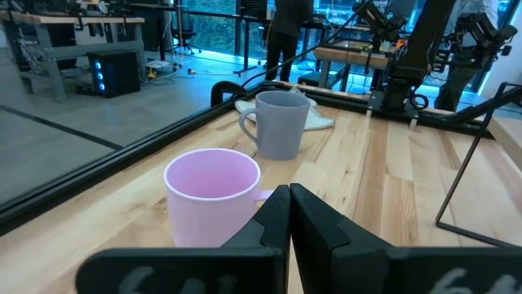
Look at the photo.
Input: Give me the side offset to the pink mug near (x=213, y=175), measured from the fingertips. Measure in mm.
Output: 64mm to the left
Input: aim check on the handle near (x=253, y=110), tolerance 20mm
Reply YES or NO.
Output: NO
